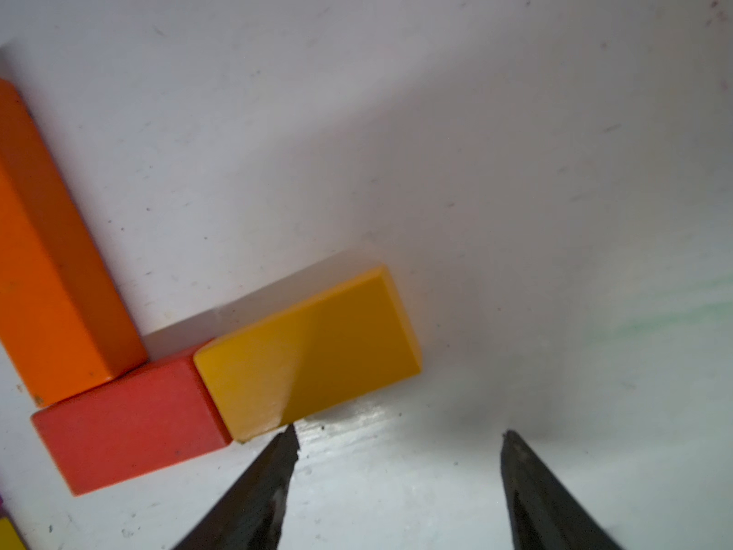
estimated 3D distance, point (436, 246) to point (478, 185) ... 2.1cm
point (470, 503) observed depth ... 10.8cm
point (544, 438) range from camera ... 9.9cm
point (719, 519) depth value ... 9.5cm
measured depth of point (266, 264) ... 10.2cm
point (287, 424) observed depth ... 9.7cm
